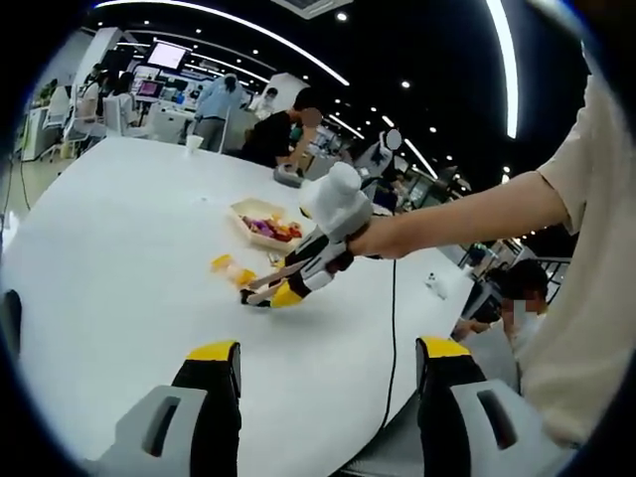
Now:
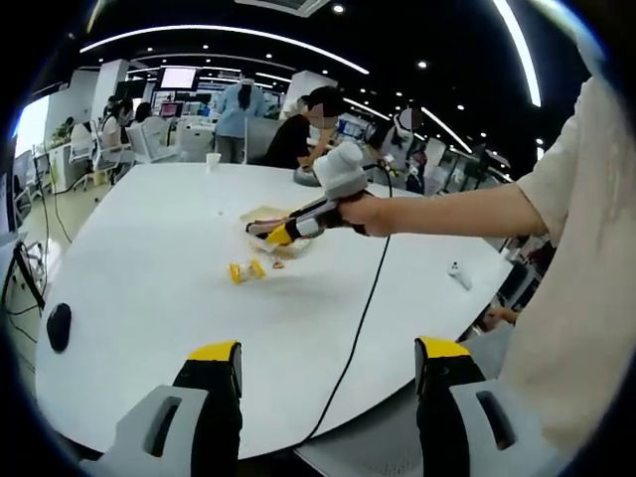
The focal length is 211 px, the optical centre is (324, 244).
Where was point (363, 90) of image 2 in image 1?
[337, 101]
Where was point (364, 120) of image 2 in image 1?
[330, 131]
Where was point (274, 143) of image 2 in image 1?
[251, 139]
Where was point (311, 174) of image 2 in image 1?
[294, 175]
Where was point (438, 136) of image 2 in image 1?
[403, 154]
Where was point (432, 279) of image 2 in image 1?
[414, 288]
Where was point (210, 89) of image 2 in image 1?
[187, 77]
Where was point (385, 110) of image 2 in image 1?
[354, 124]
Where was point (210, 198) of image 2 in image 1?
[190, 182]
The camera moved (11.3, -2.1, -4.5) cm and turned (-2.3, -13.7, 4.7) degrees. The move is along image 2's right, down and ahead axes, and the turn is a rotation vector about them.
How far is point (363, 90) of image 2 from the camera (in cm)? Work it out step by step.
Match in image 1: (337, 101)
Lens distortion: too large to triangulate
Depth ~ 449.6 cm
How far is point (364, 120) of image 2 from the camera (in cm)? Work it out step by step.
Match in image 1: (330, 131)
Lens distortion: too large to triangulate
Depth ~ 487.7 cm
